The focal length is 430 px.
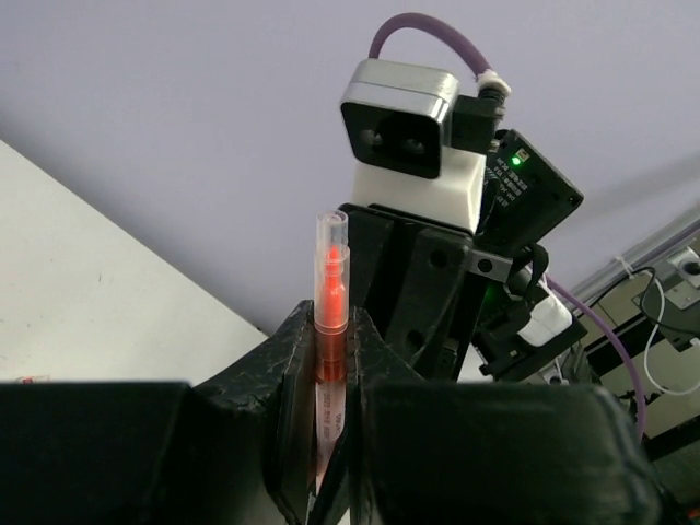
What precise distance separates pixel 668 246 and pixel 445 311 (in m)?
0.728

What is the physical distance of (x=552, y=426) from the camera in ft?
0.105

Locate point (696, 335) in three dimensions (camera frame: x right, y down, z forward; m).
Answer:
(0.492, 0.098, 0.604)

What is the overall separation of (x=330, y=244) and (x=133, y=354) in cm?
57.1

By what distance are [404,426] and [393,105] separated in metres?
0.147

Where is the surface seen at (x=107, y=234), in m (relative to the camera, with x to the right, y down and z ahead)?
(-0.397, -0.052, 0.698)

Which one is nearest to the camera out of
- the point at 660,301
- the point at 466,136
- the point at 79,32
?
the point at 466,136

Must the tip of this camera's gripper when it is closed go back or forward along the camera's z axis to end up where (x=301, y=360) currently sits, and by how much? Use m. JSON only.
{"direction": "back", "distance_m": 0.053}

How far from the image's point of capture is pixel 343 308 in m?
0.118

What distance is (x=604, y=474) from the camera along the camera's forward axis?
0.030 m

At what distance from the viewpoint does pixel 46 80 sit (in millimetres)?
665

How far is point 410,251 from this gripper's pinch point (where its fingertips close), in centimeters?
4.8

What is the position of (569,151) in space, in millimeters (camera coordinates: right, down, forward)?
(339, -178, 659)

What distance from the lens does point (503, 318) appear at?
0.301 m

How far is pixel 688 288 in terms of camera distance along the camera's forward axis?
705 mm

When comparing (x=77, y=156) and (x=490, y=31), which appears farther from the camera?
(x=77, y=156)

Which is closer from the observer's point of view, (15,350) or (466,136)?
(466,136)

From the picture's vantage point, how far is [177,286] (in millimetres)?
737

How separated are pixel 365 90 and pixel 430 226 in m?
0.061

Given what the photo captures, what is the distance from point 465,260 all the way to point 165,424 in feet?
0.499

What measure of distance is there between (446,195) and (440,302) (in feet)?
0.152

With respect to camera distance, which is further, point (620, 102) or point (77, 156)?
point (77, 156)

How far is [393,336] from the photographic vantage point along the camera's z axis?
0.565ft

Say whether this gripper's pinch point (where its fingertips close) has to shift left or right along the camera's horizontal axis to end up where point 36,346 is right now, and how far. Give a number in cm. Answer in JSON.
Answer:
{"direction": "left", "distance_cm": 36.3}

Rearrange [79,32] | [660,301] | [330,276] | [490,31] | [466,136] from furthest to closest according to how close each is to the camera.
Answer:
1. [660,301]
2. [79,32]
3. [490,31]
4. [466,136]
5. [330,276]

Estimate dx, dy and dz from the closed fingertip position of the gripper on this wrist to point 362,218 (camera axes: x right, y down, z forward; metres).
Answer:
(0.011, -0.037, 0.032)

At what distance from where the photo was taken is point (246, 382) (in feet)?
0.265
